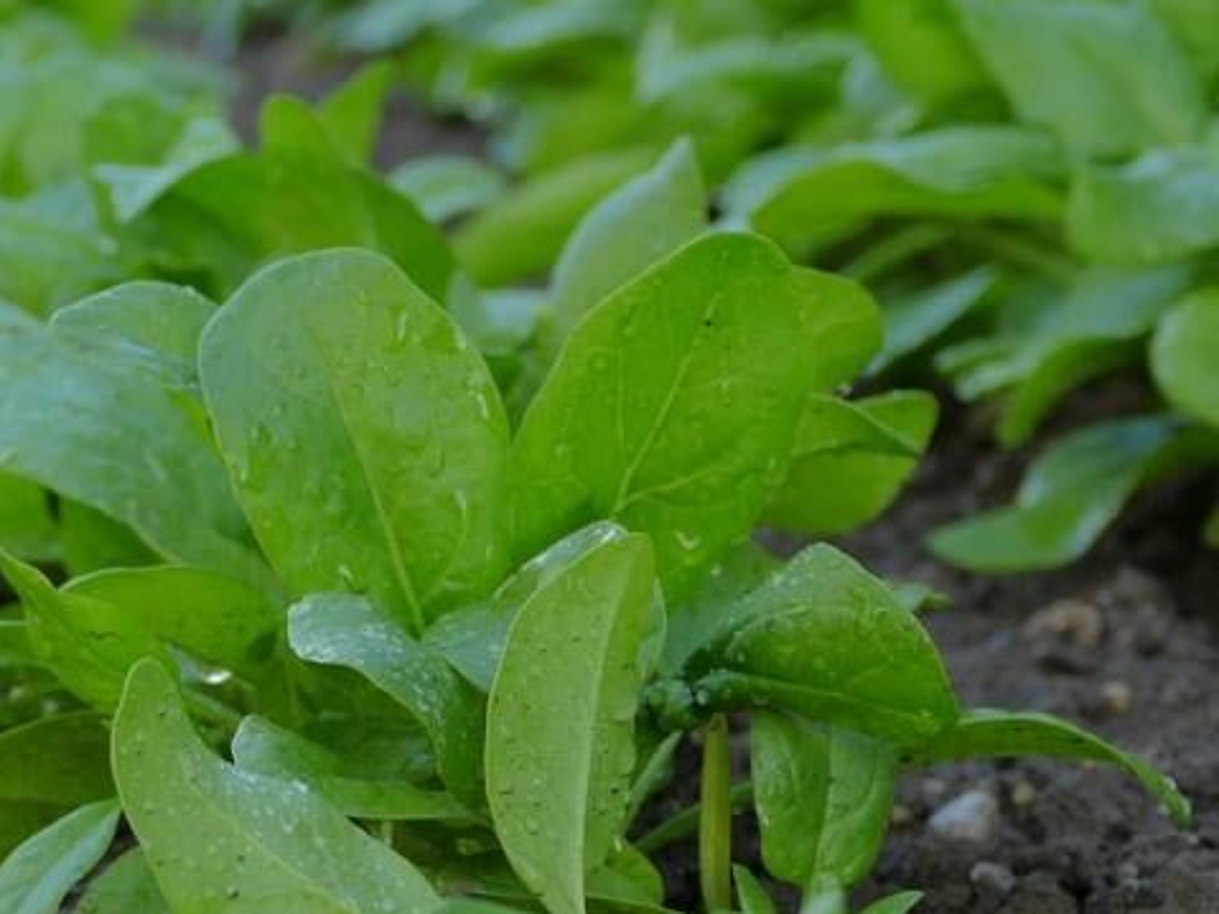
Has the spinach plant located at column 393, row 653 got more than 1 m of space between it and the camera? No
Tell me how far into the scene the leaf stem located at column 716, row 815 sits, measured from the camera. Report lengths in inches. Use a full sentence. The leaf stem located at column 716, row 815 has a depth from the camera of 25.8 in.
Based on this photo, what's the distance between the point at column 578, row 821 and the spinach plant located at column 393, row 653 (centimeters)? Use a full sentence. The point at column 578, row 821 and the spinach plant located at column 393, row 653 sit about 4.4 cm from each other.
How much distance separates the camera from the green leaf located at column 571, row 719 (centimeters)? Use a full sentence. The green leaf located at column 571, row 719 appears at a camera distance of 59.6 cm.
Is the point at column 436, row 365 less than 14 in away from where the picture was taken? No
